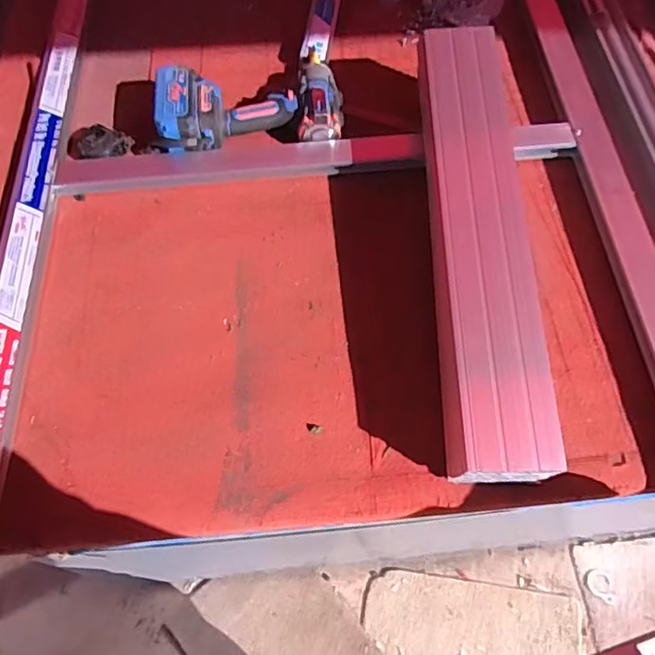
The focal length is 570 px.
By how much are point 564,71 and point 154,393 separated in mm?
724

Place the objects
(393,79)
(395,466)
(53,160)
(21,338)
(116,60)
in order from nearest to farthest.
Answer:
(395,466) → (21,338) → (53,160) → (116,60) → (393,79)

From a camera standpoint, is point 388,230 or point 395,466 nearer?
point 395,466

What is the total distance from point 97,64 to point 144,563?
900 millimetres

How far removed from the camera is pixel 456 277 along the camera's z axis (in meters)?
0.595

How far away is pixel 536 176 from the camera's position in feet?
2.551

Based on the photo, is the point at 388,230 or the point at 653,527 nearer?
the point at 388,230

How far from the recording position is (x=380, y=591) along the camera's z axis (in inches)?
47.87

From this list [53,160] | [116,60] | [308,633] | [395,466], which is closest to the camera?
[395,466]

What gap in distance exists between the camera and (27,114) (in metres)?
0.815

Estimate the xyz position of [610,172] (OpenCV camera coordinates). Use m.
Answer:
(0.366, -0.201, 0.733)

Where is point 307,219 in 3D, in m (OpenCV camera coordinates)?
(-0.027, -0.144, 0.754)

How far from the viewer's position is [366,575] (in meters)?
1.230

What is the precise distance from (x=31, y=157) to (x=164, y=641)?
3.257ft

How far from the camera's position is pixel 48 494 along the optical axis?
60.4 centimetres

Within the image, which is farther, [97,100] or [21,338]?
[97,100]

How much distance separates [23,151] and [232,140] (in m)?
0.283

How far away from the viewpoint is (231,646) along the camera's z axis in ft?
3.888

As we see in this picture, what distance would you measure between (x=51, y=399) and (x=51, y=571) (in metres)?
0.994

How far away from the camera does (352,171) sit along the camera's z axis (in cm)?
77.9

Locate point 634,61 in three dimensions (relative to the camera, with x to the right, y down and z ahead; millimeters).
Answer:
(438, -379, 807)

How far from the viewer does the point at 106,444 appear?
636 millimetres

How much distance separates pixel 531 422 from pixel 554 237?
0.299m
